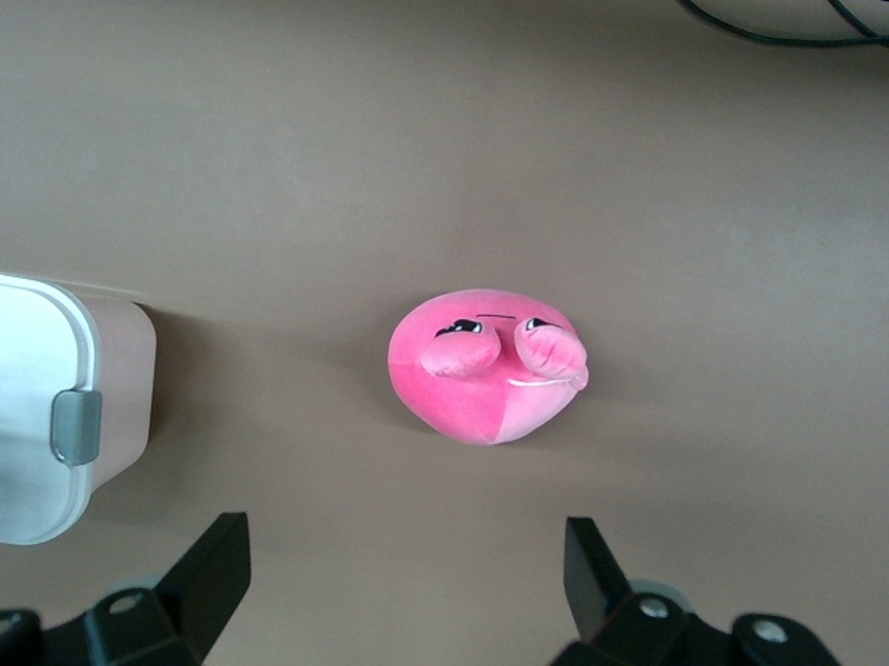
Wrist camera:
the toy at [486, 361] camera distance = 40.4cm.
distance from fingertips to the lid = 43.1cm.
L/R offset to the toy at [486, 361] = Right 4.2cm.
